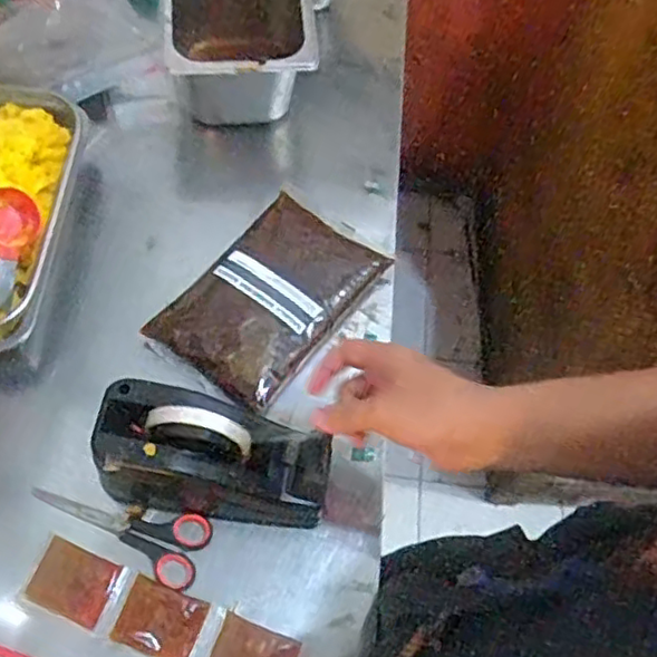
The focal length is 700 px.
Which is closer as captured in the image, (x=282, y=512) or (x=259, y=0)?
(x=282, y=512)

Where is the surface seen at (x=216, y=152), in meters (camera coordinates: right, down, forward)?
(-0.134, -0.204, 0.836)

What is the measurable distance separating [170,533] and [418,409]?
0.261 meters

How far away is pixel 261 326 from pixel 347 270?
115mm

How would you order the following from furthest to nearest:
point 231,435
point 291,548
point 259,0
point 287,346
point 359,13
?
point 359,13
point 259,0
point 287,346
point 291,548
point 231,435

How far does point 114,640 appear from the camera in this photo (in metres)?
0.530

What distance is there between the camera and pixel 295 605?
564 mm

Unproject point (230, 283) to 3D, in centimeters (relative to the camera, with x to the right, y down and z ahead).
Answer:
(-9.8, -4.2, 68.6)

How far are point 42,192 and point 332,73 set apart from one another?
1.272 feet

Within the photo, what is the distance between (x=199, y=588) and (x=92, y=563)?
9.4 centimetres

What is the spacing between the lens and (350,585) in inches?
22.56

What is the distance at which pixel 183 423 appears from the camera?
0.525 metres

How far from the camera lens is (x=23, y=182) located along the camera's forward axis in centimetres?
68.7

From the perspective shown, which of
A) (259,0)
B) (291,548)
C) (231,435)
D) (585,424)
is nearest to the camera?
(585,424)

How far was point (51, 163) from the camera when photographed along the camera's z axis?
711mm

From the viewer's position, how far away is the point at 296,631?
55.3 cm

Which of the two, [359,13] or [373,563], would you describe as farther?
[359,13]

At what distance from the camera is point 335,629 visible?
21.81 inches

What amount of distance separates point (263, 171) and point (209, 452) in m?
0.411

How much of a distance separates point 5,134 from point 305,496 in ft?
1.562

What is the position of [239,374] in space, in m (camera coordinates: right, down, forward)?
(-0.085, 0.044, 0.644)

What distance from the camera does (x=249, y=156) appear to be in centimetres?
83.5

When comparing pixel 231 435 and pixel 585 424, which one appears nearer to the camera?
pixel 585 424
